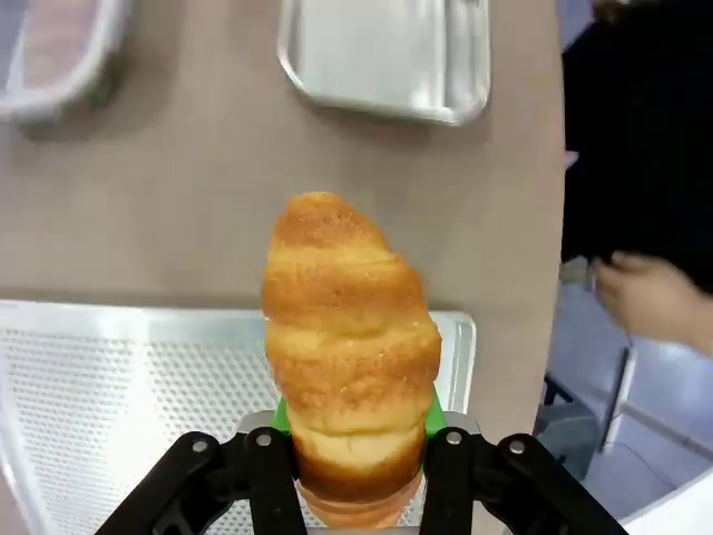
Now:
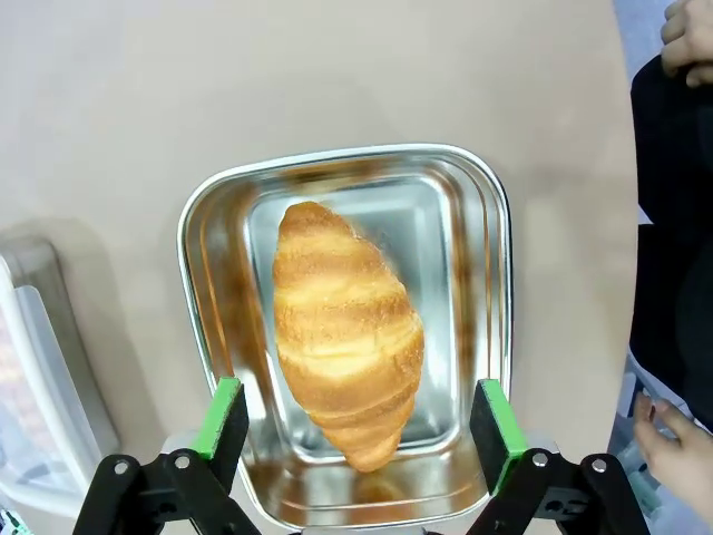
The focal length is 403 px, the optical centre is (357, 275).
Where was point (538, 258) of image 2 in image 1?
[494, 17]
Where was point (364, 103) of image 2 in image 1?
out of view
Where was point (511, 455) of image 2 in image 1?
on the gripper
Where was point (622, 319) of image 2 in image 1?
[554, 81]
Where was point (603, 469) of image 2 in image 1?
on the gripper
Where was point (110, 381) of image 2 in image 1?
[150, 32]
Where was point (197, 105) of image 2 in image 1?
out of view
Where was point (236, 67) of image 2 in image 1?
out of view
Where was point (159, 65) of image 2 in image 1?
out of view
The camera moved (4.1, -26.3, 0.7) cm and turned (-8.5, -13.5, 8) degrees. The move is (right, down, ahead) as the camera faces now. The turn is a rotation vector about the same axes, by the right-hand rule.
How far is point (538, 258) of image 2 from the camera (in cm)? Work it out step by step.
Same point in image 1: (494, 17)
Lens distortion: too large to triangulate
Estimated depth: about 20.3 cm
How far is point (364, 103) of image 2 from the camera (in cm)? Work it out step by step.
Same point in image 1: out of view, so can't triangulate
Estimated depth: about 18.5 cm
